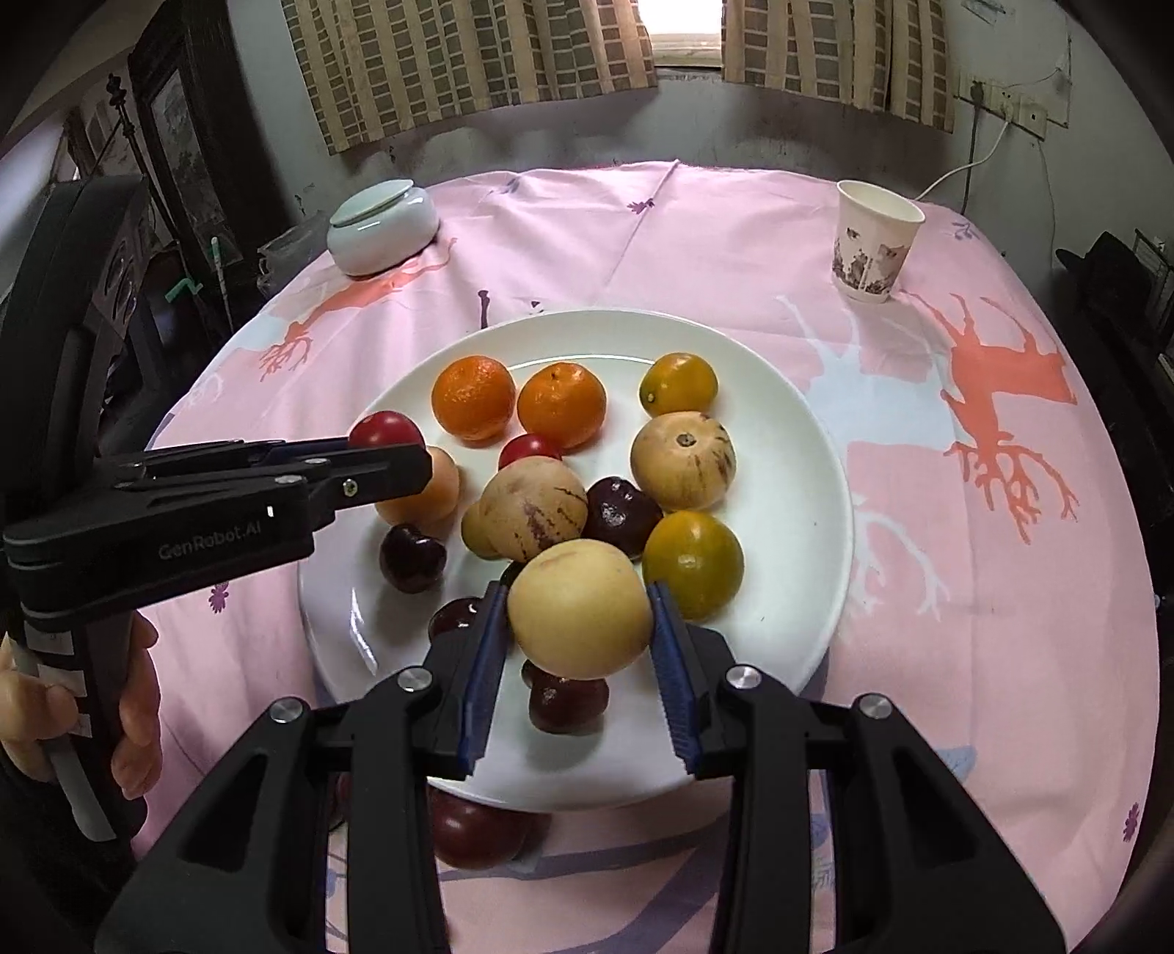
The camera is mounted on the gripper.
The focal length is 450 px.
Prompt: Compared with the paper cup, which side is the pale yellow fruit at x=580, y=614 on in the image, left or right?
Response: left

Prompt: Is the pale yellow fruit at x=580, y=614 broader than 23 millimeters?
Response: yes

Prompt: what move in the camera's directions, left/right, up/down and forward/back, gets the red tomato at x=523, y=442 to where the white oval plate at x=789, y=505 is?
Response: 119 millimeters to the right / 29 millimeters down / 23 millimeters back

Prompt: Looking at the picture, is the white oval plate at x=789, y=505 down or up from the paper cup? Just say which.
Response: down

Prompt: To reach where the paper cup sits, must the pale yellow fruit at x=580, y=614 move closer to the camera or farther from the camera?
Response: farther

